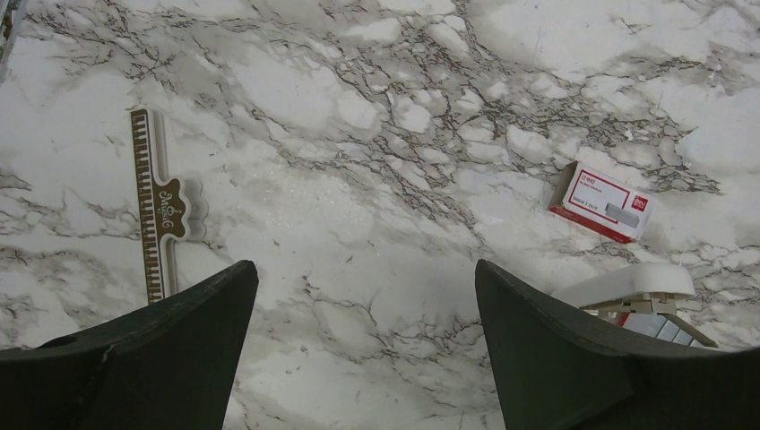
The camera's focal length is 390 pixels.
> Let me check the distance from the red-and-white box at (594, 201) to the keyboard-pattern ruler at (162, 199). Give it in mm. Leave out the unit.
311
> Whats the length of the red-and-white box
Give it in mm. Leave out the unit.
71
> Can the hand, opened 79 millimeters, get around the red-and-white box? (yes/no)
yes
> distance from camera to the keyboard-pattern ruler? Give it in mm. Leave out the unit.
267
